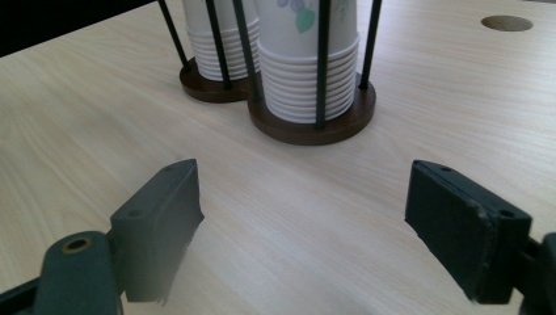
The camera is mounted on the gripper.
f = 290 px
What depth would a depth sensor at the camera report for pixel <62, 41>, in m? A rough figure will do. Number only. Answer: 0.43
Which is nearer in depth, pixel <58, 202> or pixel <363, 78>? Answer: pixel <58, 202>
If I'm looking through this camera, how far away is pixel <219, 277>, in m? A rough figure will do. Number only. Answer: 0.15
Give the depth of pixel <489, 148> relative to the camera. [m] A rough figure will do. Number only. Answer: 0.19
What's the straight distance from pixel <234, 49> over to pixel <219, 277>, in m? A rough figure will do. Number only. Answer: 0.19
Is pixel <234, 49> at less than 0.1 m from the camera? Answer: no
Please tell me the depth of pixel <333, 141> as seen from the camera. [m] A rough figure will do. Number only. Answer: 0.21
